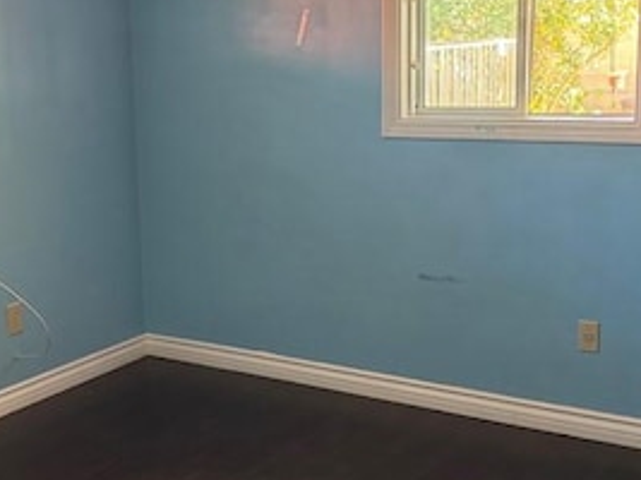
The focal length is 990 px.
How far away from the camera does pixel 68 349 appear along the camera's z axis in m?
4.20

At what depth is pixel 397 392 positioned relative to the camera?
402 centimetres

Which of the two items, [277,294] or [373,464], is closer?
[373,464]

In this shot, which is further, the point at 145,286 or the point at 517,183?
the point at 145,286

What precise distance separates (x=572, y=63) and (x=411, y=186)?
28.9 inches

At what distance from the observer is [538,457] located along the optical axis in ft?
11.5

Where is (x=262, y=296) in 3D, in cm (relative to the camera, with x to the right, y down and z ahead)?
(-25, 24, 429)

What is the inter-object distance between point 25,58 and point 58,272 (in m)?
0.90

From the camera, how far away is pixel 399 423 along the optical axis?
3.81 m

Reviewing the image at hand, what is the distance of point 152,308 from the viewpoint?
4598mm

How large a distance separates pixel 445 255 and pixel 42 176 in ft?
5.42

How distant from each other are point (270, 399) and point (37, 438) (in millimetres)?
950

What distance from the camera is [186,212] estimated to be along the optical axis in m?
4.42

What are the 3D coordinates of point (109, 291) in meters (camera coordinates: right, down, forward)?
(-0.95, 0.23, 4.39)

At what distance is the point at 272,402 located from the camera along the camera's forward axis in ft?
13.2

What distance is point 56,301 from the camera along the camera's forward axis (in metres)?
4.11

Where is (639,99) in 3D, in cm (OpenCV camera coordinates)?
(104, -47, 340)

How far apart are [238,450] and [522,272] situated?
47.7 inches

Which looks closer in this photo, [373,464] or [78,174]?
[373,464]

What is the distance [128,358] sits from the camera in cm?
451

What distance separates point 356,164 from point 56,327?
1.43 meters
